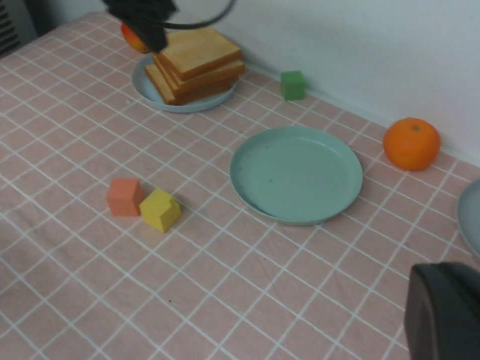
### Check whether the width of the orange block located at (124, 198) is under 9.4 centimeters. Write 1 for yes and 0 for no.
1

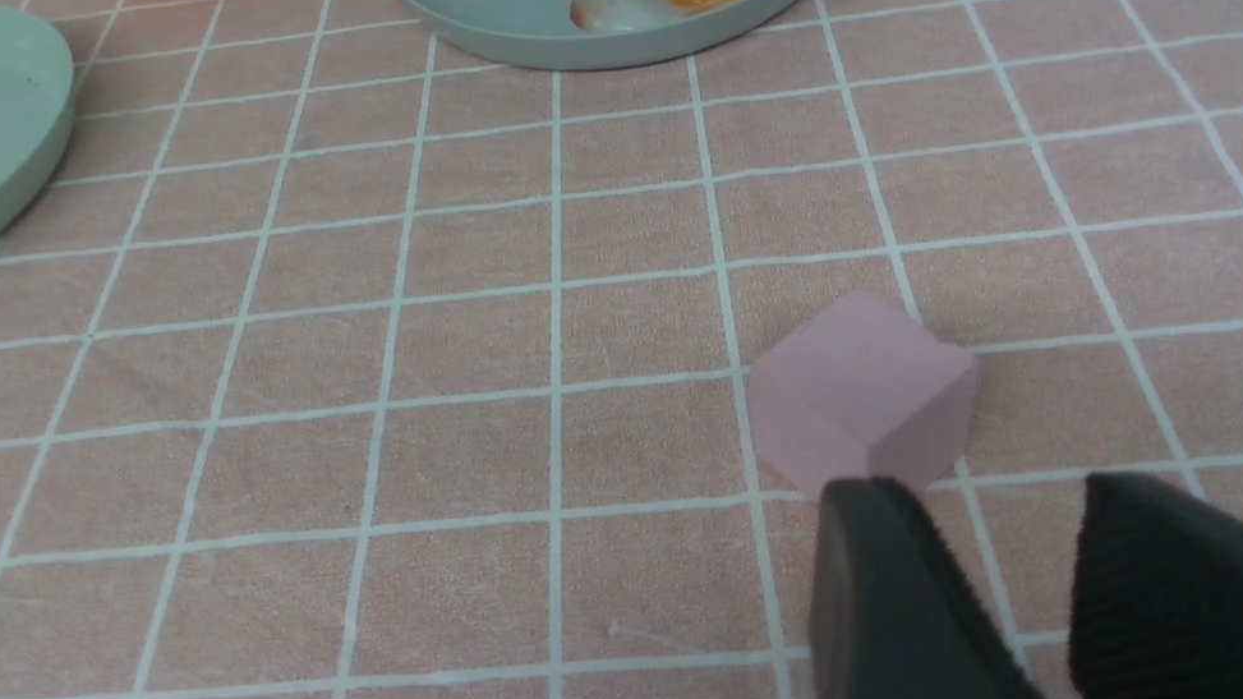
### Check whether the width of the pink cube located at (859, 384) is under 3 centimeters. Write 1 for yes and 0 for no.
0

